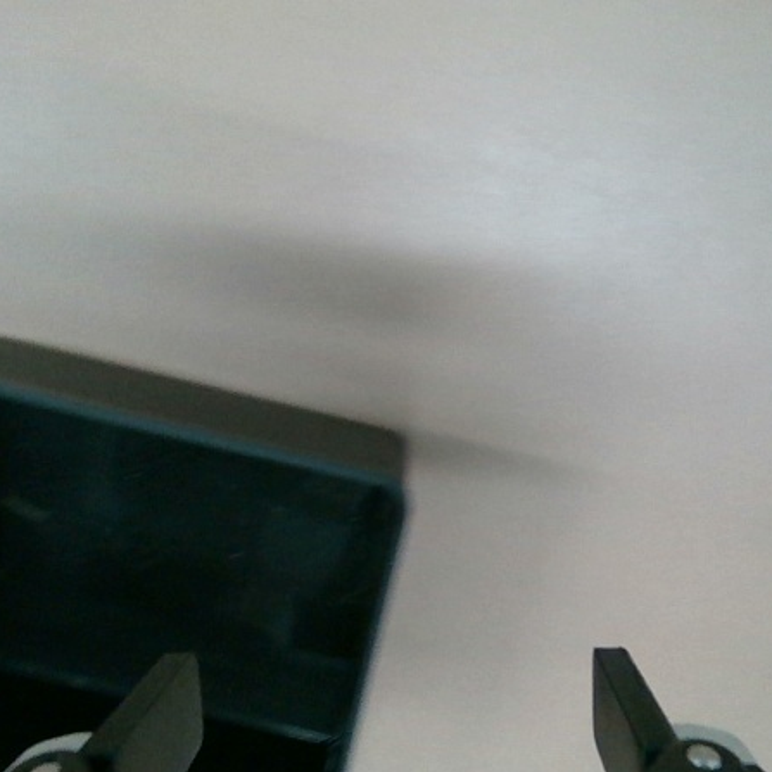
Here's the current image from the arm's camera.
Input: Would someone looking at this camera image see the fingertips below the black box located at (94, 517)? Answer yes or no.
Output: Yes.
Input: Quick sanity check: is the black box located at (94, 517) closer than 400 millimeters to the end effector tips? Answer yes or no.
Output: Yes.
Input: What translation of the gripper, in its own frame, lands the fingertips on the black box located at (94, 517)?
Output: Left 204 millimeters, down 32 millimeters, forward 252 millimeters.
